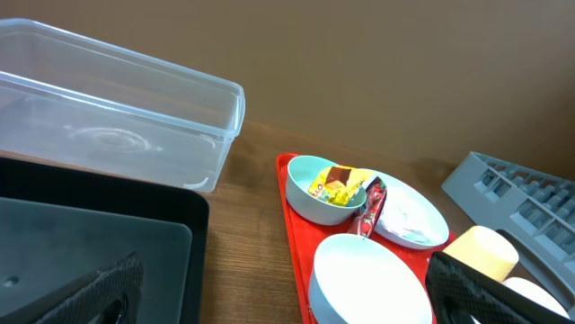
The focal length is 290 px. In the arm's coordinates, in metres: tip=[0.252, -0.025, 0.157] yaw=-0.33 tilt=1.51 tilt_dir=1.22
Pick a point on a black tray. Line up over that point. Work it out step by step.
Black tray: at (37, 183)
Spot straight below the gripper: below the picture
Error right in the picture: about -0.196 m
Error up in the picture: about 0.162 m
Picture right, in the arm's axes = (cos(yaw), sin(yaw)) = (cos(-0.33), sin(-0.33)) = (0.946, -0.324)
Picture up, in the arm's axes = (-sin(yaw), cos(yaw)) = (0.324, 0.946)
Move = error right * picture right + error up * picture up = -0.196 * (0.946, -0.324) + 0.162 * (0.324, 0.946) = (-0.133, 0.217) m
New position = tip + move = (0.252, -0.025) + (-0.133, 0.217) = (0.119, 0.192) m
Distance to move = sqrt((-0.133)^2 + 0.217^2) = 0.255 m
Lined up to begin with (within 0.02 m)? 0.255 >= 0.02, so no
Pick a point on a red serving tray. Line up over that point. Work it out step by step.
Red serving tray: at (308, 233)
Spot straight below the gripper: below the picture
Error right in the picture: about 0.091 m
Error up in the picture: about 0.217 m
Picture right, in the arm's axes = (cos(yaw), sin(yaw)) = (cos(-0.33), sin(-0.33)) = (0.946, -0.324)
Picture up, in the arm's axes = (-sin(yaw), cos(yaw)) = (0.324, 0.946)
Move = error right * picture right + error up * picture up = 0.091 * (0.946, -0.324) + 0.217 * (0.324, 0.946) = (0.156, 0.176) m
New position = tip + move = (0.252, -0.025) + (0.156, 0.176) = (0.408, 0.151) m
Distance to move = sqrt(0.156^2 + 0.176^2) = 0.235 m
Lined up to begin with (within 0.02 m)? 0.235 >= 0.02, so no
